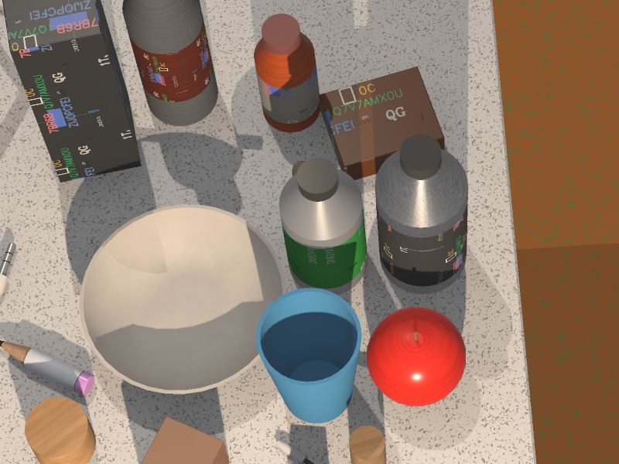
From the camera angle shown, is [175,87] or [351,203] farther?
[175,87]

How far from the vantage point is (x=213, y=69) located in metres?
1.64

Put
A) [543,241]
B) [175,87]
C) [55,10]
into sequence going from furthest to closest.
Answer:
[543,241]
[175,87]
[55,10]

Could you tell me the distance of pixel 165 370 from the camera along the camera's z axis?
4.950 feet

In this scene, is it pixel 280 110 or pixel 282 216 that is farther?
pixel 280 110

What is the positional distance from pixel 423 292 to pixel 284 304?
15.1 centimetres

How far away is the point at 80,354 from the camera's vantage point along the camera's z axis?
1528mm

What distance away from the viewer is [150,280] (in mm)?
1548

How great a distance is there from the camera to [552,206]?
260.5cm

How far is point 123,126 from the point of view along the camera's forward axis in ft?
5.04

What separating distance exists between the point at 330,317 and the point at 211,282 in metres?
0.14

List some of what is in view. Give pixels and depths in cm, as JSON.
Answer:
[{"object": "bottle", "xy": [323, 227], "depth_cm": 144.0}, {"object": "cylinder", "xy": [59, 432], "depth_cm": 146.1}]

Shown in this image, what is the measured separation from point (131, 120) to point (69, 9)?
0.19 metres

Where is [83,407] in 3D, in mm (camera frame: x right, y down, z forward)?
(-175, 136, 1509)

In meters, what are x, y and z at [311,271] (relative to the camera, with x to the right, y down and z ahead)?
(0.001, 0.031, 1.499)

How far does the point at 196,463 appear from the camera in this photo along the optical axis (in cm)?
143.2

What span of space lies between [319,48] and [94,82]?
9.56 inches

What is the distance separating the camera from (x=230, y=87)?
162.7 centimetres
